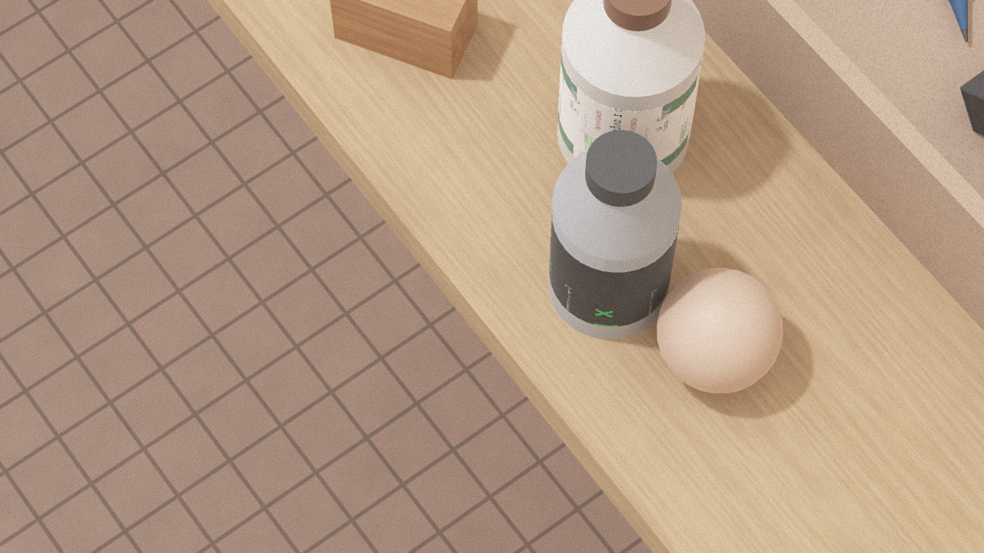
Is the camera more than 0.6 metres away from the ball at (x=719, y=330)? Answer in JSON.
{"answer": true}
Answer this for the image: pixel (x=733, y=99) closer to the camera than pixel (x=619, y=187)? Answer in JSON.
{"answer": false}
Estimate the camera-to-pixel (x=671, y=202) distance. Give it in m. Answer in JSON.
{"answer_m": 1.010}
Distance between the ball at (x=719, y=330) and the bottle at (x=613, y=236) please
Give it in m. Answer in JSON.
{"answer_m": 0.069}
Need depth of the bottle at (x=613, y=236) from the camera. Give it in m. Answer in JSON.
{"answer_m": 1.001}
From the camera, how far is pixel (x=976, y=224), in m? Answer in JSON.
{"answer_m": 1.030}
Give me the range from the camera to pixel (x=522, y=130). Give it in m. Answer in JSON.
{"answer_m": 1.132}
